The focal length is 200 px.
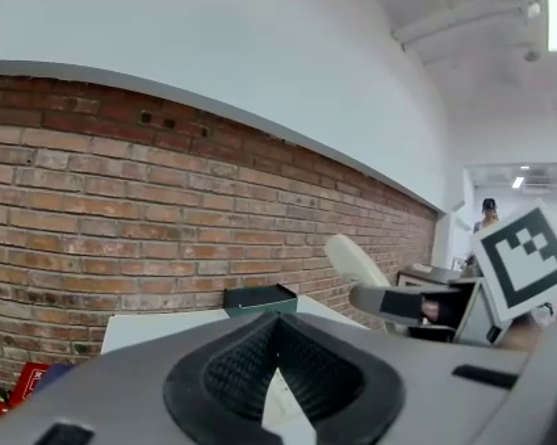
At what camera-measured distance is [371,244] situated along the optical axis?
129.9 centimetres

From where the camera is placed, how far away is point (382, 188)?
4.368 feet

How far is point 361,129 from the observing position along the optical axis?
0.911 m

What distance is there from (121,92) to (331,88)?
825 mm

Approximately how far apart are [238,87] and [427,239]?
2658 millimetres

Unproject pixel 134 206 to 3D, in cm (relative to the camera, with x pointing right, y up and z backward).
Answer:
(-43.9, 4.5, -52.5)

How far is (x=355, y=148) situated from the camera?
0.884m

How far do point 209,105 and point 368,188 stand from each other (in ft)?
3.493

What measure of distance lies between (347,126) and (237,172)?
561 mm

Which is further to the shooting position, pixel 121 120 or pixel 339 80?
pixel 339 80

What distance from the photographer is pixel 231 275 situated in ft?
2.402

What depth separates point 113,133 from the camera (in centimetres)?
46.1

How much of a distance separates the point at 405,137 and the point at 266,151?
115.9 cm

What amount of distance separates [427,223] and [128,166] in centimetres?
280.7

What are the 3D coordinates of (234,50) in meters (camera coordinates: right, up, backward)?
(-0.142, 0.556, -0.505)

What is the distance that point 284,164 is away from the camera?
0.827 m

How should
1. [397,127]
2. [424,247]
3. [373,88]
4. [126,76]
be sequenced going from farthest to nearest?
[424,247], [397,127], [373,88], [126,76]

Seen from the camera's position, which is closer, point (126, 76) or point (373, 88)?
point (126, 76)

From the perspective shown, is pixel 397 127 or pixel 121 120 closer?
pixel 121 120

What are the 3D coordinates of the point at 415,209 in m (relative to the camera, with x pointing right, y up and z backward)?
(1.409, 0.125, -1.797)

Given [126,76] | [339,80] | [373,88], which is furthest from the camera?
[373,88]

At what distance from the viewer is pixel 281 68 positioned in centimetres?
61.3

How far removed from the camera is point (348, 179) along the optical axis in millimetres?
1091
